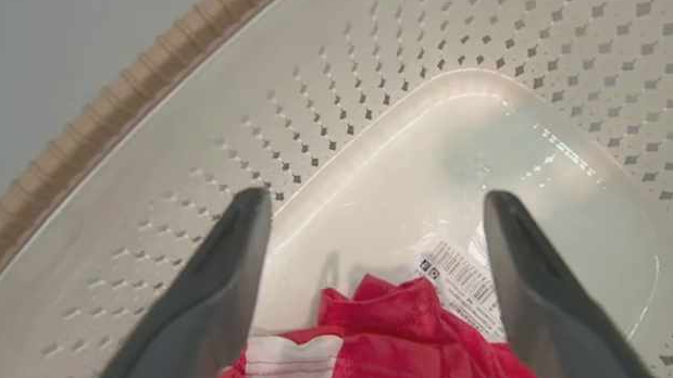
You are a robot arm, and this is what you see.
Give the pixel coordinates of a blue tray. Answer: can't see any blue tray
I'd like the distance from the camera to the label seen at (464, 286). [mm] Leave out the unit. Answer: 248
